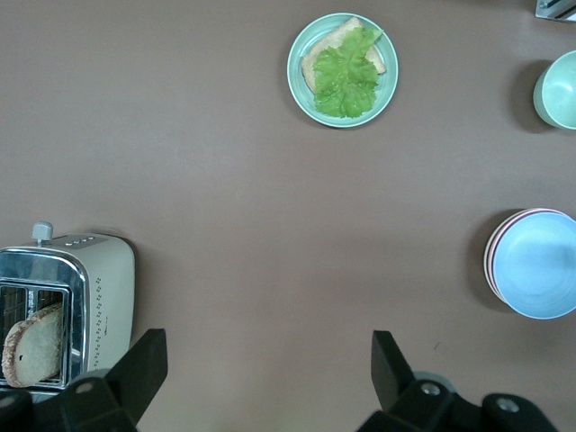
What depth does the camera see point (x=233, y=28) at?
63.0 centimeters
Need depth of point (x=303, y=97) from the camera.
63.2 centimeters
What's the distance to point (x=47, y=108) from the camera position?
63.4 centimeters
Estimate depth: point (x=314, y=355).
69.0 centimeters
